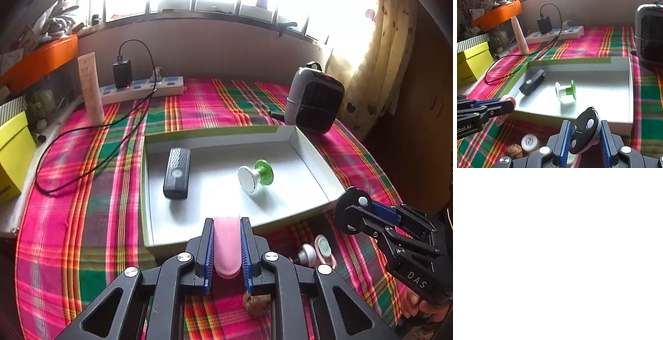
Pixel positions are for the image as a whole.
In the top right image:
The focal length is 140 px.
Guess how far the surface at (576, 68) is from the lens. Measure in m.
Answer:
about 0.291 metres
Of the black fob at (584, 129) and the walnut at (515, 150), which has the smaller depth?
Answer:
the black fob
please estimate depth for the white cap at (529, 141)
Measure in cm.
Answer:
about 17.8 centimetres
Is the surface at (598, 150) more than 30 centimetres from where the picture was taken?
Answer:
no
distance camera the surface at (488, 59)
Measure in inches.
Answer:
about 20.8 inches
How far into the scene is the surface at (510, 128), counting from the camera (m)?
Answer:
about 0.229 metres
